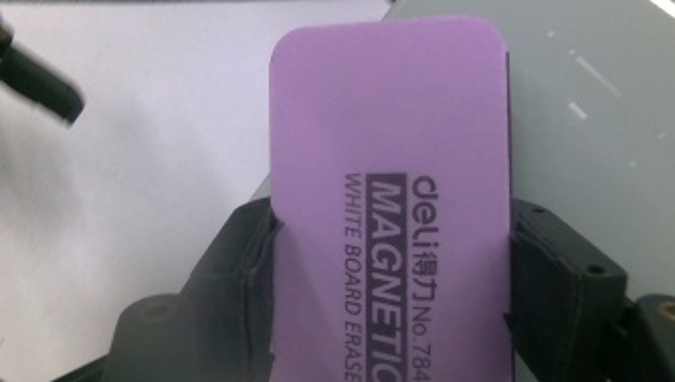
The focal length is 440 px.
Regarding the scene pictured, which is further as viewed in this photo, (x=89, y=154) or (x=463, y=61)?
(x=89, y=154)

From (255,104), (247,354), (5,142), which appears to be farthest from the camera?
(255,104)

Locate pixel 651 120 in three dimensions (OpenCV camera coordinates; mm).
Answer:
(79, -18, 109)

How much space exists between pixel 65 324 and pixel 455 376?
0.719ft

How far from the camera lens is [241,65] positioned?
14.81 inches

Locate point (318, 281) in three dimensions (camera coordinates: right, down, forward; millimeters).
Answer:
(-4, 17, 81)

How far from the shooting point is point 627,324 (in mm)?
64

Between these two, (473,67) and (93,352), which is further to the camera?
(93,352)

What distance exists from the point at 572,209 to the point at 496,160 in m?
0.052

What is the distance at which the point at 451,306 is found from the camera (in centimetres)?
7.7

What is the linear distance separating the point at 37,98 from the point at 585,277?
0.854ft

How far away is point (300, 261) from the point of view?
82 millimetres

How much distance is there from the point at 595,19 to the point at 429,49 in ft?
0.224

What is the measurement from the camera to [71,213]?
10.25 inches

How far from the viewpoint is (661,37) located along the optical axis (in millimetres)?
110

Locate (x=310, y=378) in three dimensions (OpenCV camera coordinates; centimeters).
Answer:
(-0.5, 3.6, 8.3)

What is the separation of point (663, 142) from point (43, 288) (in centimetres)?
27.4

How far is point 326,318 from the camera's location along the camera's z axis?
81 millimetres

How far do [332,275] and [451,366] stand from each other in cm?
2.7

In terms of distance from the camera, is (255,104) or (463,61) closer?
(463,61)

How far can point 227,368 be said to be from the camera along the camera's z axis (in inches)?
2.75

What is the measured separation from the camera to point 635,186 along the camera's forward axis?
109 mm

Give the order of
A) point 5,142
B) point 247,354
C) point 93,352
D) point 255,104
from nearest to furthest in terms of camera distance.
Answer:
point 247,354 < point 93,352 < point 5,142 < point 255,104
